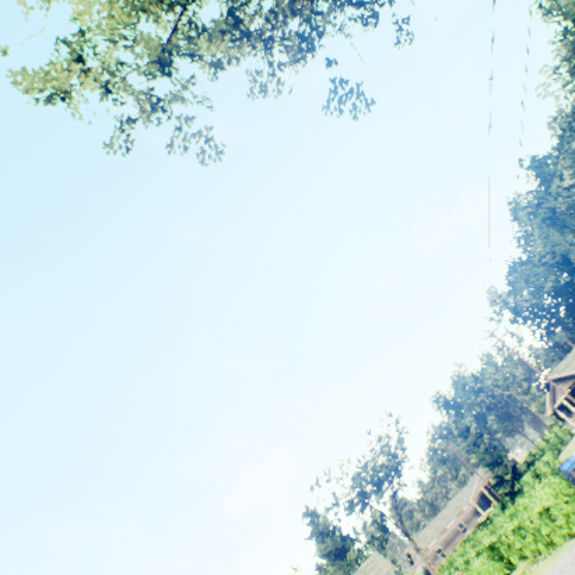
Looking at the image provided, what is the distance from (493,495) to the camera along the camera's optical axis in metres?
69.1

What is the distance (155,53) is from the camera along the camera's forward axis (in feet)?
31.5

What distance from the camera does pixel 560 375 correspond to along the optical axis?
43.6 meters

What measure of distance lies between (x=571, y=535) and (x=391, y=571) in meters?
20.5

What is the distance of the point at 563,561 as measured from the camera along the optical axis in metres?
14.6

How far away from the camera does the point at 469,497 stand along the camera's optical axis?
65543 mm

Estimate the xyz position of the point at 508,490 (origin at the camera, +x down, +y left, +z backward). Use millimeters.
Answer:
(25424, -28178, -53962)

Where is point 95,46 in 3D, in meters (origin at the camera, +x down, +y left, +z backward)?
(-6.91, 5.31, -13.38)

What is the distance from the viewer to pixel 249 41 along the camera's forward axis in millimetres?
15945

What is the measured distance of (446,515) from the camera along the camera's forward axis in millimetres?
70192

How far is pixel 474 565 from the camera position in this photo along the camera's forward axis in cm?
2334

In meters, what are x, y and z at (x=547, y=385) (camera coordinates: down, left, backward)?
(10.73, -28.96, -46.33)

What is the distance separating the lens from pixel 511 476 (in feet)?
176
